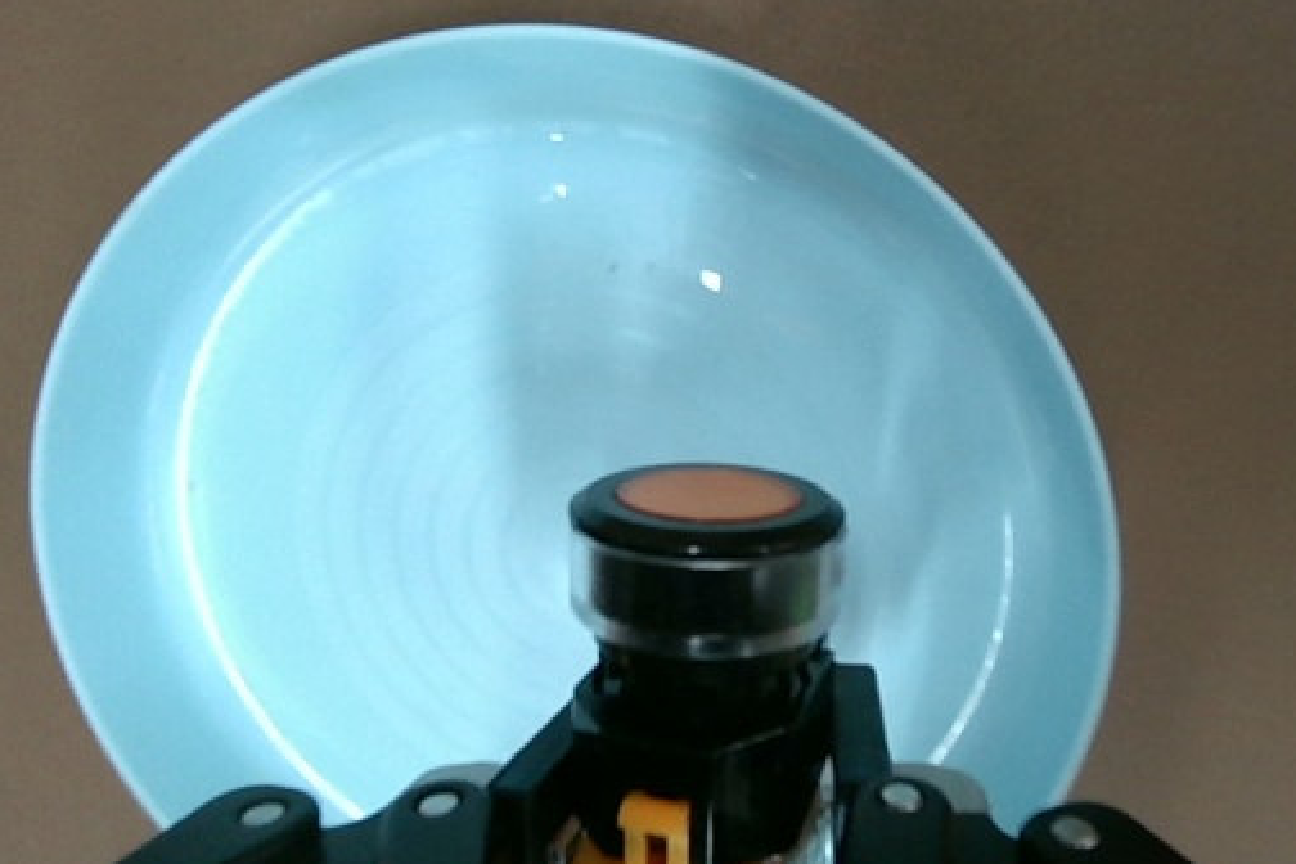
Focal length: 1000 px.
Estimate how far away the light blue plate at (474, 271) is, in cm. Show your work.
True span ≈ 17.9 cm
Opposite edges: (39, 423), (1091, 426)
Span in pixels = √((1091 - 39)² + (426 - 423)²) = 1052 px
Depth = focal length × true span / span in pixels = 1000 × 17.9 / 1052 = 17.0 cm
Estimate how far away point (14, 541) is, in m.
0.198
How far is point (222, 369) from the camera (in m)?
0.177
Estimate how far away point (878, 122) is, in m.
0.168
